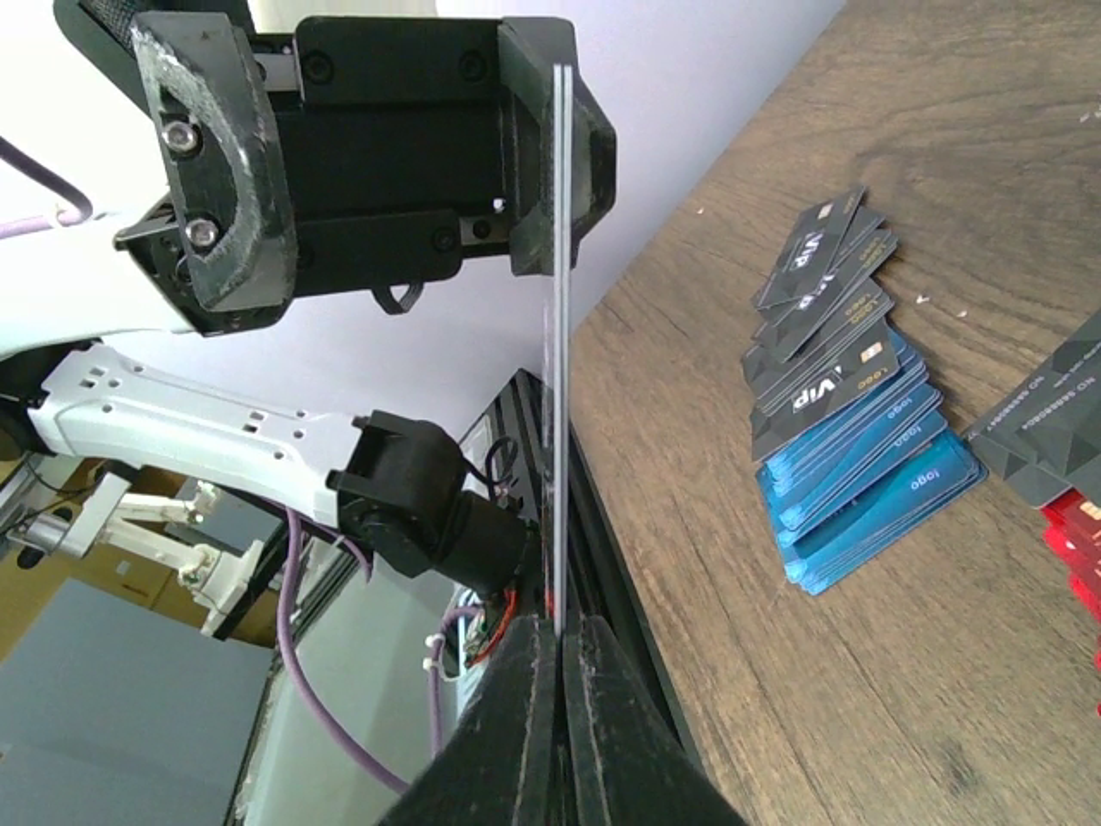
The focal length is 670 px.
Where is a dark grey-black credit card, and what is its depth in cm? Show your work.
Pixel: (866, 362)
Edges: (752, 441), (891, 344)
Size in pixels = √((891 − 752)² + (441 − 344)²) = 169 px
Physical size ≈ 8.3 cm
Depth = focal length × physical size ÷ size in pixels = 670 × 8.3 ÷ 169 = 32.9 cm
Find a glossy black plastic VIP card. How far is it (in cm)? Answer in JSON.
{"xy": [788, 334], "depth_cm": 38.7}
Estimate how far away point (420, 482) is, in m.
0.430
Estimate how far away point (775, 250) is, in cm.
46.2
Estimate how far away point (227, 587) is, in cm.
130.0
